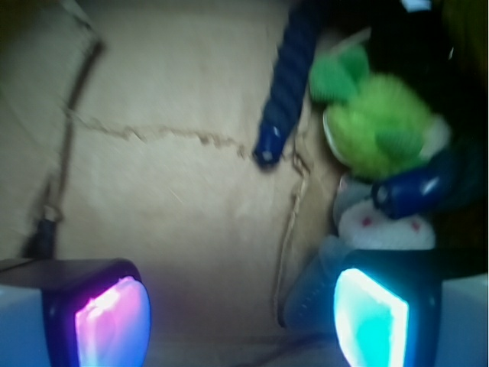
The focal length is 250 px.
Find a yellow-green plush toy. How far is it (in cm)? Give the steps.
Location: (383, 131)
Endpoints: (334, 154), (401, 81)
Size in the image = √((401 - 334)² + (154 - 81)²) = 99 px
Real size ≈ 3.9 cm
Distance = focal length · real size / size in the image = 250 · 3.9 / 99 = 9.8 cm
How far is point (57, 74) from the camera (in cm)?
10.8
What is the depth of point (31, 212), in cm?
10.2
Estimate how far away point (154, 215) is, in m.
0.109
